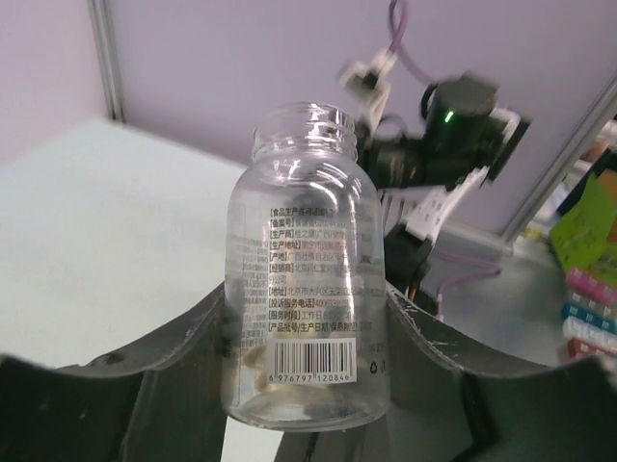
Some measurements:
Prompt: How much is the width of the bottle? Answer in a sentence.
Response: The bottle measures 50 millimeters across.

Prompt: How long is the bottle from one end to the other? Answer in a sentence.
Response: The length of the bottle is about 96 millimeters.

